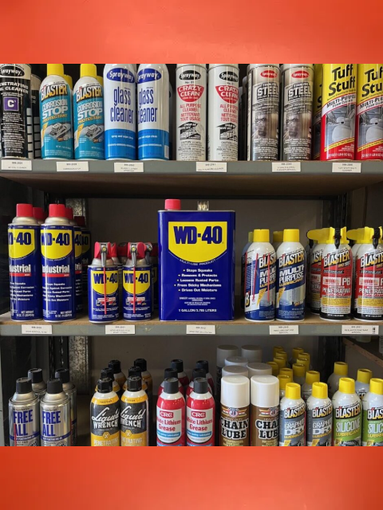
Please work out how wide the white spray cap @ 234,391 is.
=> From the image, the width of the white spray cap @ 234,391 is estimated at 5.9 cm.
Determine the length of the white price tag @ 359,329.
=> The estimated length of the white price tag @ 359,329 is 7.5 cm.
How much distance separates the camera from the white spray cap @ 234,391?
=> The white spray cap @ 234,391 has a depth from the camera of 80.6 cm.
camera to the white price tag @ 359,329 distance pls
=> The white price tag @ 359,329 has a depth from the camera of 79.8 cm.
